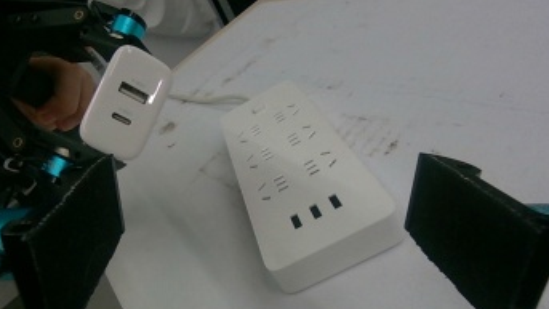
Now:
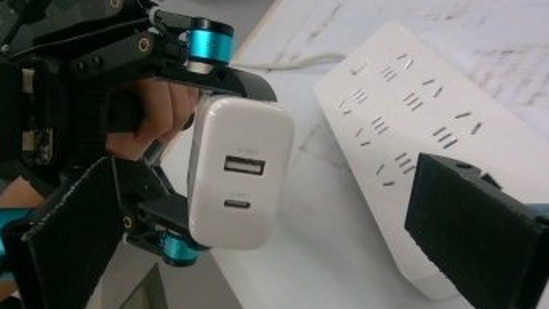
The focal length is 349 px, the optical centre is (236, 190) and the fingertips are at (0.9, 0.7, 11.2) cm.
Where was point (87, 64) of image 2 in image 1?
[24, 18]
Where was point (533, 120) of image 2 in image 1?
[371, 166]
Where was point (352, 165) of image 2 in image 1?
[241, 183]
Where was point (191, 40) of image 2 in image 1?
[115, 20]
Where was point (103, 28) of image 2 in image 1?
out of view
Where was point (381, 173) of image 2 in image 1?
[262, 190]
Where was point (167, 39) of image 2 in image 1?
[98, 20]
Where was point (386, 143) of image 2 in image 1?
[269, 167]
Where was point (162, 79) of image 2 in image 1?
[85, 42]
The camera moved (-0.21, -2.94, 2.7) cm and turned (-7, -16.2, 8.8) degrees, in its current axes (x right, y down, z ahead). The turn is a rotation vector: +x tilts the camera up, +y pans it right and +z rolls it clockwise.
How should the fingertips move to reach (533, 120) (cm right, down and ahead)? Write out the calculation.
In image 1: (371, 166)
Lens distortion: small
Without the rotation = (371, 166) rotated by (7, 16.2, -8.8) degrees = (496, 81)
Parallax in y = 81 - 120 = -39 px
Pixels from centre = 81 - 190 = -109 px
Depth = (focal length * move down - pixels from centre * move ahead) / parallax = (349 * (-2.94) - (-109) * 2.7) / (-39) = (-1026.06 - (-294.3)) / (-39) = -731.76 / (-39) = 18.8 cm
Right of the camera: about 16.2 cm
Down from the camera: about -3.8 cm
From the fingertips = (right, down, depth) - fingertips = (16.2, -3.8, 18.8) - (0.9, 0.7, 11.2) = (15.3, -4.5, 7.6) cm
Between the fingers? no
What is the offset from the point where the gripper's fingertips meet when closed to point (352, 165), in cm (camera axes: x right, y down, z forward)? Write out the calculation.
In image 1: (241, 183)
Lens distortion: small
Without the rotation = (241, 183) rotated by (7, 16.2, -8.8) degrees = (339, 130)
Parallax in y = 130 - 165 = -35 px
Pixels from centre = 130 - 190 = -60 px
Depth = (focal length * move down - pixels from centre * move ahead) / parallax = (349 * (-2.94) - (-60) * 2.7) / (-35) = (-1026.06 - (-162)) / (-35) = -864.06 / (-35) = 24.7 cm
Right of the camera = (x - centre x) * depth / focal length = (352 - 236) * 24.7 / 349 = 8.2 cm
Down from the camera = (y - centre y) * depth / focal length = (165 - 190) * 24.7 / 349 = -1.8 cm
From the fingertips = (right, down, depth) - fingertips = (8.2, -1.8, 24.7) - (0.9, 0.7, 11.2) = (7.3, -2.5, 13.5) cm
Between the fingers? no
